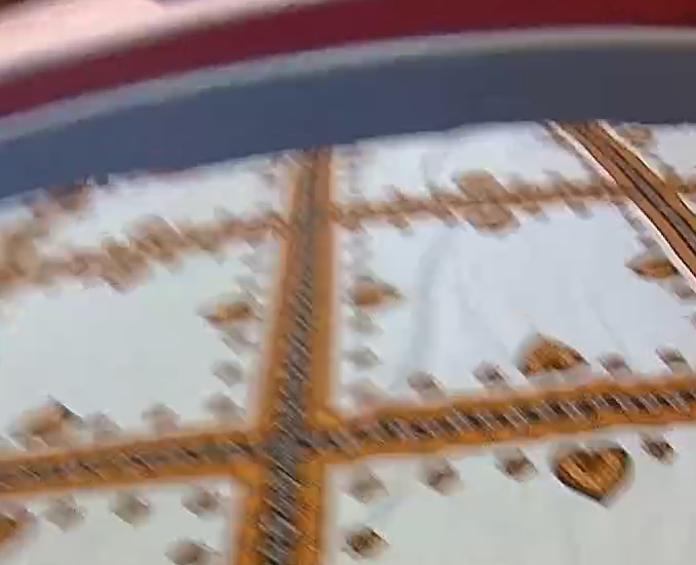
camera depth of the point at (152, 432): 10.4 inches.
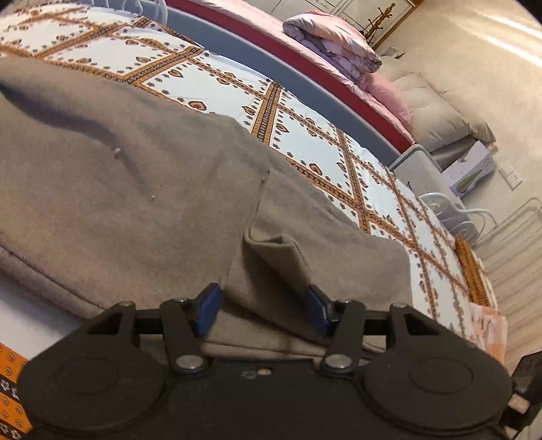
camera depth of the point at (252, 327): 6.1 inches.
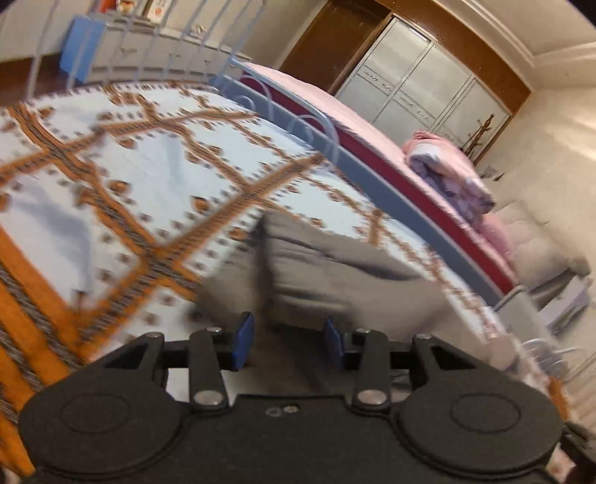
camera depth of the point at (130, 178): 9.6 inches.
